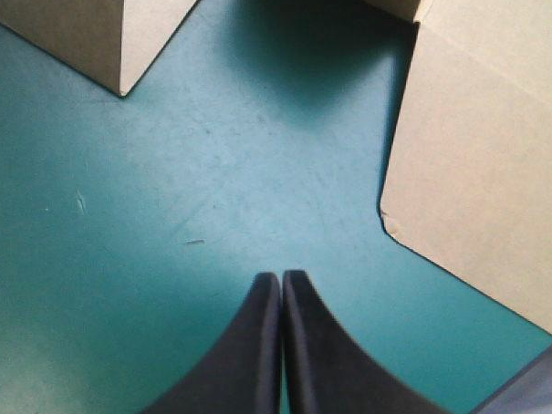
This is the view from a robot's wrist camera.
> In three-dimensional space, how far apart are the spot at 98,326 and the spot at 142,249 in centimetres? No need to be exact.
about 3 cm
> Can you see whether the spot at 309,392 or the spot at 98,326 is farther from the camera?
the spot at 98,326
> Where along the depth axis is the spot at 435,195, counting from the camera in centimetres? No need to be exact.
about 22 cm
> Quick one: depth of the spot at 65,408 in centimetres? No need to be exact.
about 18 cm
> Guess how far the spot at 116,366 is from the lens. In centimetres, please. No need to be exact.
about 19 cm
